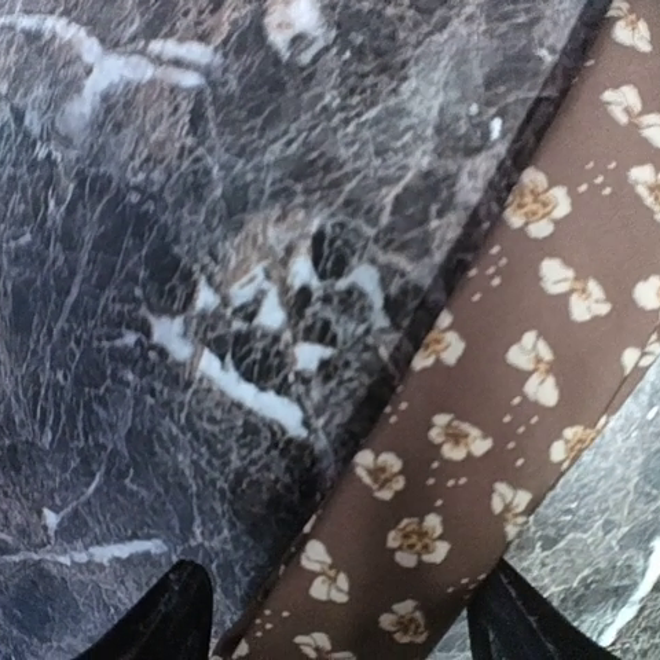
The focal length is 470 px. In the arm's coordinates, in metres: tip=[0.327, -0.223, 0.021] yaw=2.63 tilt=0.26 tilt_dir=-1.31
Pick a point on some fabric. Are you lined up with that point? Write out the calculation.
Fabric: pixel (607, 241)
Where the gripper would land: (339, 582)
Offset right in the picture ≈ 0.044 m
Offset up in the picture ≈ 0.071 m
Picture right, in the arm's axes = (cos(yaw), sin(yaw)) = (cos(2.63), sin(2.63)) = (-0.872, 0.490)
Picture up, in the arm's axes = (-sin(yaw), cos(yaw)) = (-0.490, -0.872)
Move = offset right × picture right + offset up × picture up = 0.044 × (-0.872, 0.490) + 0.071 × (-0.490, -0.872) = (-0.073, -0.040) m
Goal = tip + move = (0.327, -0.223) + (-0.073, -0.040) = (0.254, -0.263) m
Length of the move = √((-0.073)² + (-0.040)²) = 0.083 m
Lined up (within 0.02 m)? 0.083 ≥ 0.02, so no
